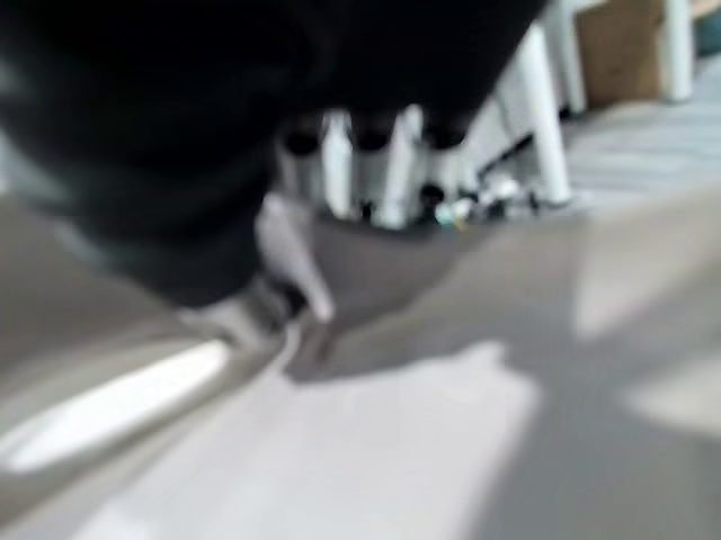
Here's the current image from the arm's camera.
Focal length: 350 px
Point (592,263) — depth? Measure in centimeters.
11.2 centimeters.
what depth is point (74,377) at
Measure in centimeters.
14.4 centimeters.
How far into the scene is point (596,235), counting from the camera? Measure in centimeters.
11.8 centimeters.
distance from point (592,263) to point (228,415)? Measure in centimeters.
12.5 centimeters.
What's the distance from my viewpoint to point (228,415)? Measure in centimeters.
11.5 centimeters.
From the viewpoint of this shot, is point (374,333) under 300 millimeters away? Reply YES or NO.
YES.
